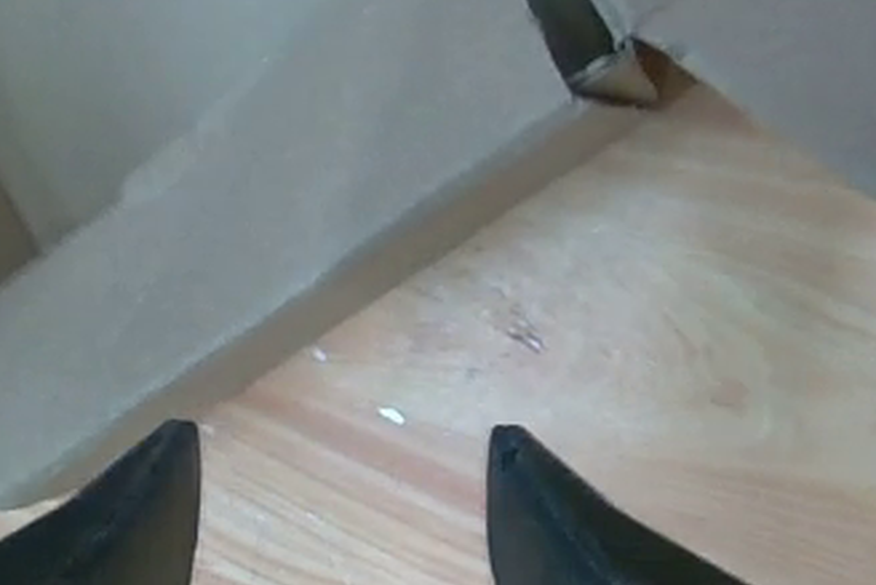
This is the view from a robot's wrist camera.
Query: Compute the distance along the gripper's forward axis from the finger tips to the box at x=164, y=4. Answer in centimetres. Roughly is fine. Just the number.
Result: 17
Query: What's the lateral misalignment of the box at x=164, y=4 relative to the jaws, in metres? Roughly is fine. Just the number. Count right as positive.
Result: -0.05
